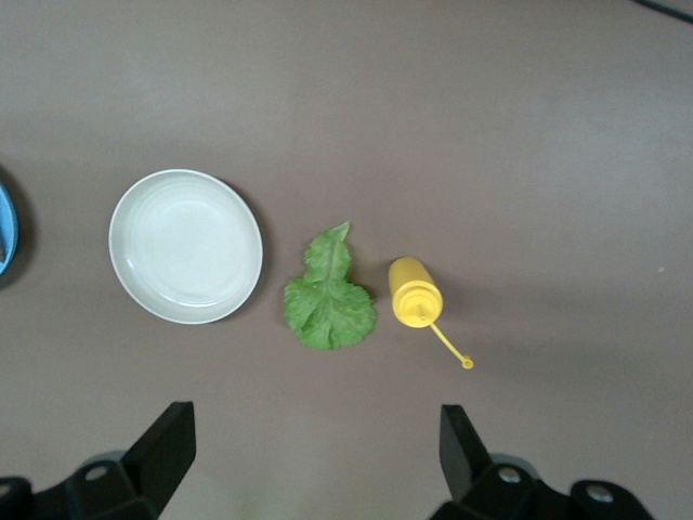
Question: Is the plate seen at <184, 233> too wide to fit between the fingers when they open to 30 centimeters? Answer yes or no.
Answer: no

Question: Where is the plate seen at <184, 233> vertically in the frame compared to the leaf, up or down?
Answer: up

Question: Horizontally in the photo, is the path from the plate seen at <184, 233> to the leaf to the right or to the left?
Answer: right

